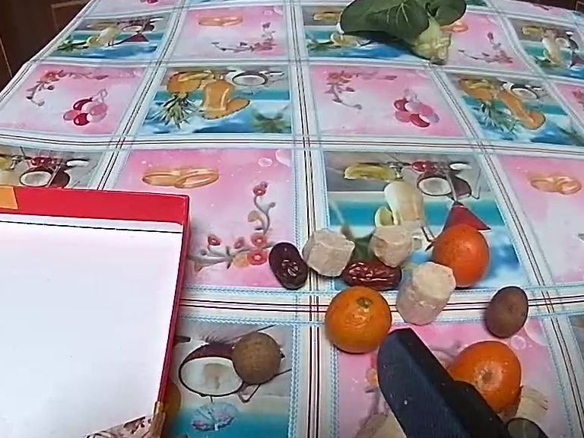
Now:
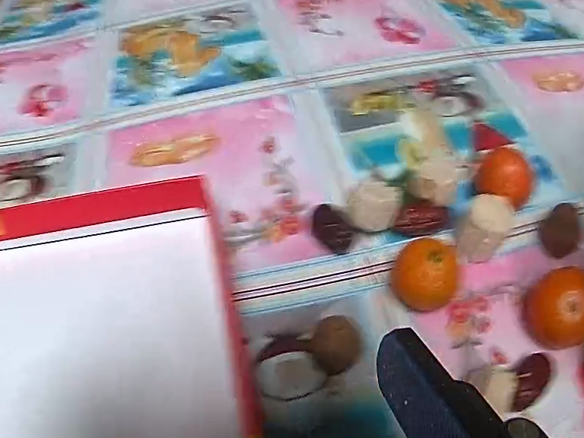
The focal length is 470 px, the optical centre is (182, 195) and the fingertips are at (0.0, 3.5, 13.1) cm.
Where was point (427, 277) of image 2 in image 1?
[351, 319]
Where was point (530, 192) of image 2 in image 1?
[484, 272]
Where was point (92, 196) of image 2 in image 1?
[95, 193]
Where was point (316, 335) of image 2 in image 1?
[241, 344]
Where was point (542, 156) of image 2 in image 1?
[513, 246]
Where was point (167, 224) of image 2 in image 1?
[150, 233]
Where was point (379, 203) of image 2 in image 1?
[328, 249]
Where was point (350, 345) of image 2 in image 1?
[269, 365]
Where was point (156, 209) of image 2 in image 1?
[144, 217]
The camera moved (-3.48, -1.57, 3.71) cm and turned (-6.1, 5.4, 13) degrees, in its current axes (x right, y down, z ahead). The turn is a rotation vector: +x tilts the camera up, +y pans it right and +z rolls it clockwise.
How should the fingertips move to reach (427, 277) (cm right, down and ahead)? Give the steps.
Match in image 1: (351, 319)
Lens distortion: too large to triangulate
Depth ≈ 17.4 cm
Right of the camera ≈ 10.1 cm
Down from the camera ≈ 3.4 cm
From the fingertips = (right, down, depth) - fingertips = (10.1, 3.4, 17.4) - (0.0, 3.5, 13.1) = (10.1, -0.1, 4.3) cm
If I closed now, would that point be between the fingertips? no
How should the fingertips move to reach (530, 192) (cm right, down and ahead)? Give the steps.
Match in image 1: (484, 272)
Lens distortion: too large to triangulate
Depth ≈ 19.4 cm
Right of the camera ≈ 17.9 cm
Down from the camera ≈ -0.1 cm
From the fingertips = (right, down, depth) - fingertips = (17.9, -0.1, 19.4) - (0.0, 3.5, 13.1) = (17.9, -3.6, 6.3) cm
If I closed now, would that point be between the fingertips? no
